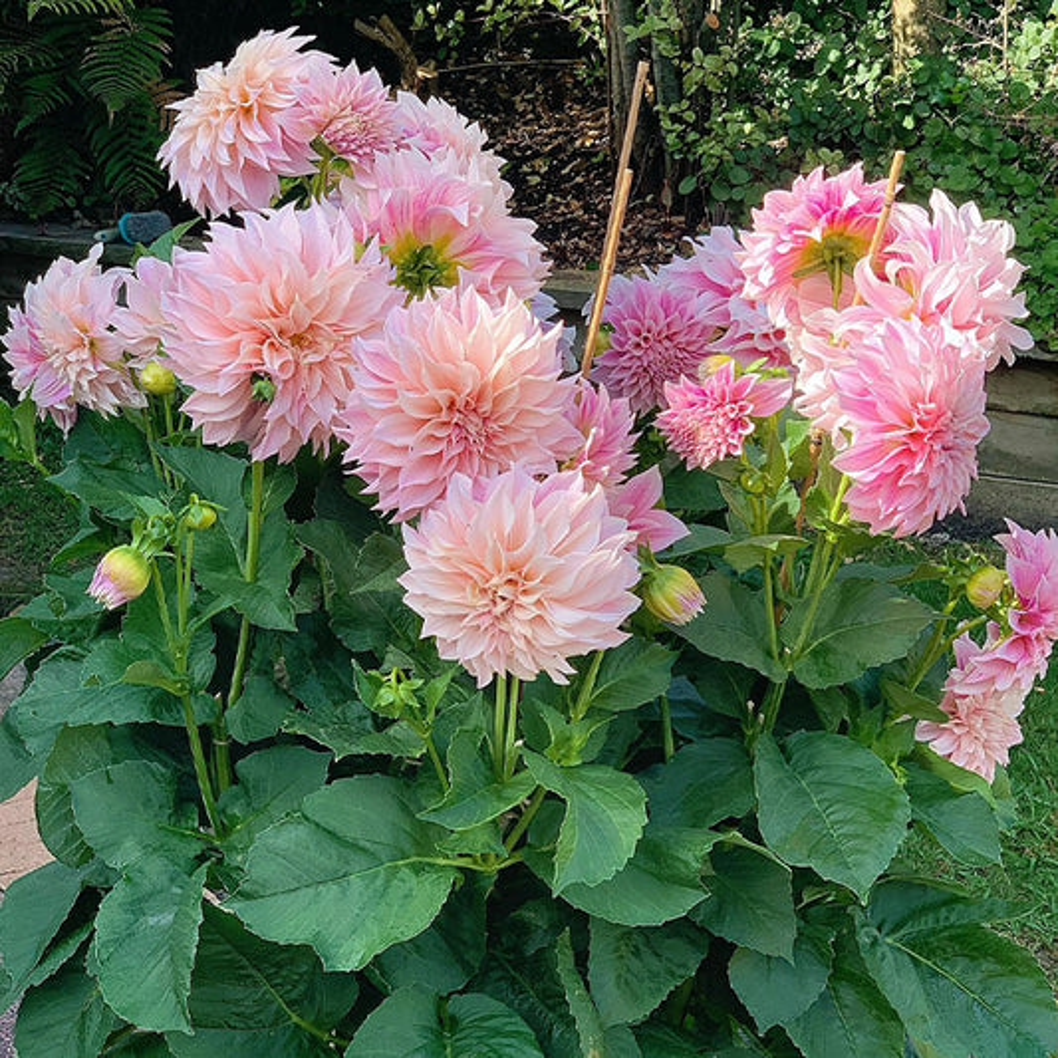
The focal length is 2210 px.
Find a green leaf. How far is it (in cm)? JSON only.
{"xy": [346, 874], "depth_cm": 170.4}
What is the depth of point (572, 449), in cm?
167.9
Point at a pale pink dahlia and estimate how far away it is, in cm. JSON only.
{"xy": [274, 326], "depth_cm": 167.2}
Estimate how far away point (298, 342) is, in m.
1.691
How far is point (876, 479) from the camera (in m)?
1.645
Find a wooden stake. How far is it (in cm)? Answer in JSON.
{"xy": [606, 268], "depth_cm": 175.1}
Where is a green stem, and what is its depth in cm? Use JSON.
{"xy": [586, 687], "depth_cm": 173.1}
